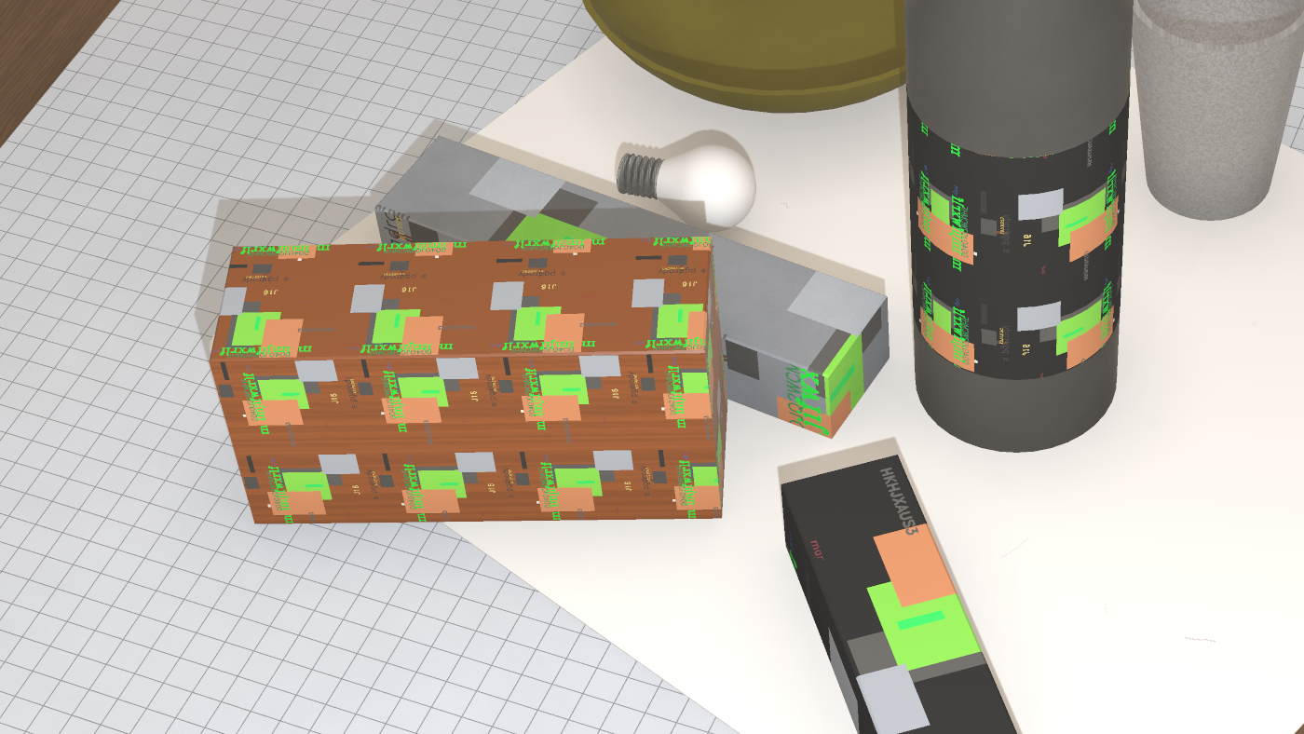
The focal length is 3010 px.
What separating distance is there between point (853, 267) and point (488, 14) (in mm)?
226

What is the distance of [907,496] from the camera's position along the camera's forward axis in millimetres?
1057

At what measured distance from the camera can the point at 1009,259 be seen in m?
1.04

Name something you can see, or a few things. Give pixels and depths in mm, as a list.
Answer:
- bulb (694, 184): 1182 mm

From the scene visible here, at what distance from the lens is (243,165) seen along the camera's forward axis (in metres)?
1.26

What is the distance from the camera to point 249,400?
1069 mm

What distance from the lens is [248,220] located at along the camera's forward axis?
123.5 cm

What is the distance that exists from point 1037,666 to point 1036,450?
99 millimetres

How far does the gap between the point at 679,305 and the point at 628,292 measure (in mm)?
20

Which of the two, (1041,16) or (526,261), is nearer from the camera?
(1041,16)

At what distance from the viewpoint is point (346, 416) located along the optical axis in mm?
1073

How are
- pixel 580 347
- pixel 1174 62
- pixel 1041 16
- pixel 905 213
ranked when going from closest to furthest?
1. pixel 1041 16
2. pixel 580 347
3. pixel 1174 62
4. pixel 905 213

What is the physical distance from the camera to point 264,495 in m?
1.11

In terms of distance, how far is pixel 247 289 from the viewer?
107.7 cm

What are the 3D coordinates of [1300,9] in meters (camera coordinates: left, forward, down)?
(-0.246, 1.141, -0.136)

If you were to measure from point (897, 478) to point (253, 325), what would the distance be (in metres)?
0.23

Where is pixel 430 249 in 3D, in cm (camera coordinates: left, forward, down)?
(8.0, 108.3, -4.2)

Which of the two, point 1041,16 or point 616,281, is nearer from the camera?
point 1041,16
